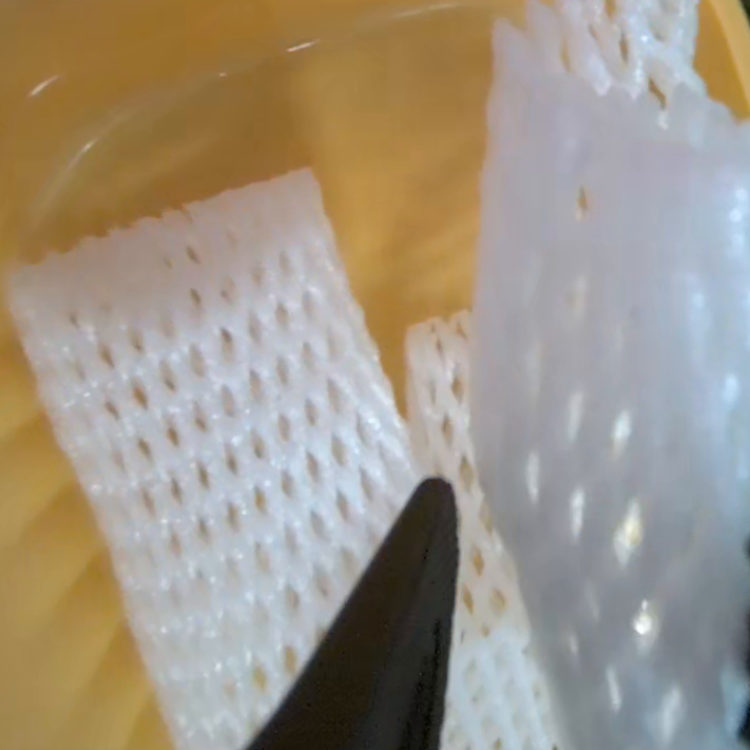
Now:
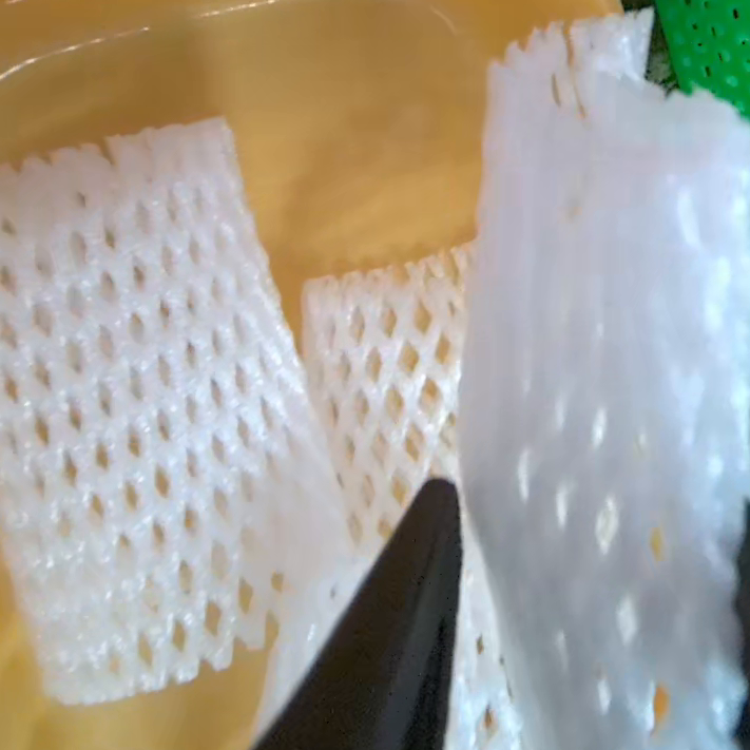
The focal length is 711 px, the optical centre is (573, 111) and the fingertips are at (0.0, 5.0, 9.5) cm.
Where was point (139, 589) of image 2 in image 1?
[246, 666]
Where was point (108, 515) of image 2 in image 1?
[215, 586]
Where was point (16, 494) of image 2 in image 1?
[132, 559]
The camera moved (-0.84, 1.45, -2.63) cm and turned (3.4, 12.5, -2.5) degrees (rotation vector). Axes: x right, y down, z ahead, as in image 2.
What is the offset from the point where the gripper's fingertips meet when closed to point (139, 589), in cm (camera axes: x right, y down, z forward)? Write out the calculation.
Same point in image 1: (246, 666)
Lens distortion: small
Corrected for the turn = (246, 666) rotated by (-3.4, -12.5, 2.5) degrees = (-25, 808)
Disparity in y = 808 − 589 = 219 px
Pixels from centre = 808 − 111 = 697 px
Depth = (focal length × move down − pixels from centre × move ahead) ÷ disparity = (711 × 1.45 − 697 × (-2.63)) ÷ 219 = (1030.95 − (-1833.11)) ÷ 219 = 2864.06 ÷ 219 = 13.1 cm
Right of the camera ≈ -8.0 cm
Down from the camera ≈ 8.3 cm
From the fingertips = (right, down, depth) − fingertips = (-8.0, 8.3, 13.1) − (0.0, 5.0, 9.5) = (-8.0, 3.3, 3.6) cm
Between the fingers? no
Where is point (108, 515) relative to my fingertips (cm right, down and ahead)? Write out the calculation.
Same point in image 1: (215, 586)
Lens distortion: small
Corrected for the turn = (215, 586) rotated by (-3.4, -12.5, 2.5) degrees = (-60, 711)
Disparity in y = 711 − 515 = 196 px
Pixels from centre = 711 − 111 = 600 px
Depth = (focal length × move down − pixels from centre × move ahead) ÷ disparity = (711 × 1.45 − 600 × (-2.63)) ÷ 196 = (1030.95 − (-1578)) ÷ 196 = 2608.95 ÷ 196 = 13.3 cm
Right of the camera ≈ -8.7 cm
Down from the camera ≈ 7.1 cm
From the fingertips = (right, down, depth) − fingertips = (-8.7, 7.1, 13.3) − (0.0, 5.0, 9.5) = (-8.7, 2.1, 3.8) cm
Between the fingers? no
